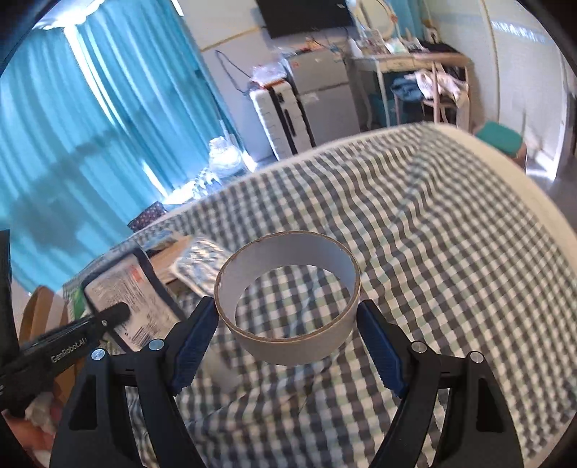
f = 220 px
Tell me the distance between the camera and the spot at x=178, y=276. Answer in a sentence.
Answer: The spot at x=178, y=276 lies at roughly 255 millimetres from the camera.
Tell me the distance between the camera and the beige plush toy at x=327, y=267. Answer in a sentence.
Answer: I can't find the beige plush toy in this picture.
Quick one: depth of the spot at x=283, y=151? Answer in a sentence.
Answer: The range from the camera to the spot at x=283, y=151 is 1496 millimetres.
